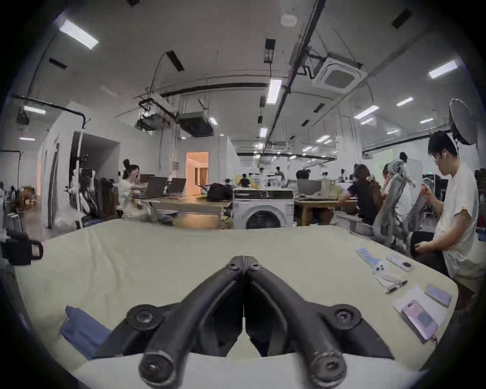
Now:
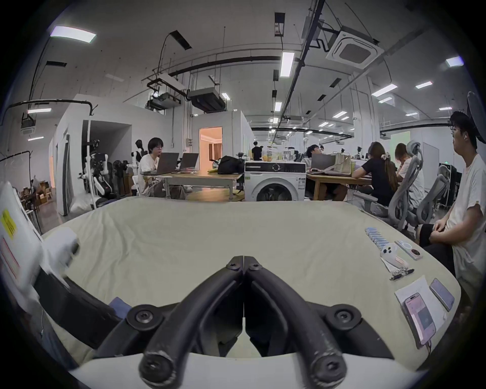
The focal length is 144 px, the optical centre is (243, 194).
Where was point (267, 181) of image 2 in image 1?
[256, 209]
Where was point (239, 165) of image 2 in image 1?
[227, 192]
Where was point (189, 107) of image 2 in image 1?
[177, 130]
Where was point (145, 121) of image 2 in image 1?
[133, 140]
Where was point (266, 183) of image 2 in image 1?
[255, 210]
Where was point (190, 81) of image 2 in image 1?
[180, 104]
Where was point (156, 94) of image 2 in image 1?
[146, 114]
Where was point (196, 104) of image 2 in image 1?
[184, 127]
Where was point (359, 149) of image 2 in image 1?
[342, 171]
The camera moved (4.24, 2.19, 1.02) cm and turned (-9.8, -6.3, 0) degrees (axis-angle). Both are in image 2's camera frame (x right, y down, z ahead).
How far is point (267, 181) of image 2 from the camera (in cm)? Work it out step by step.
Match in image 1: (256, 209)
Lens distortion: small
With the camera's turn undone = (256, 209) rotated by (9.8, 6.3, 0) degrees = (272, 184)
Disparity in x = 272 - 267 = 5 px, too small to triangulate
Depth by eye: about 131.5 cm
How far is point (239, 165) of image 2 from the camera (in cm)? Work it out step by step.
Match in image 1: (227, 192)
Lens distortion: small
With the camera's turn undone = (227, 192) rotated by (9.8, 6.3, 0) degrees = (243, 167)
Disparity in x = 243 - 239 = 4 px, too small to triangulate
Depth by eye: about 131.1 cm
